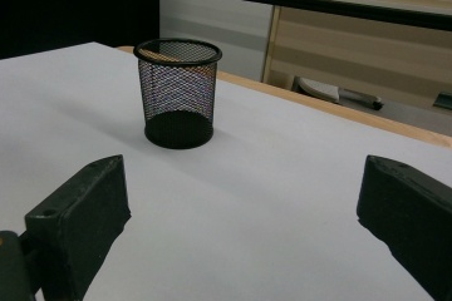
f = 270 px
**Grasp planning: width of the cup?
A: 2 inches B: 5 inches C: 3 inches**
C

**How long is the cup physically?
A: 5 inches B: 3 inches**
A

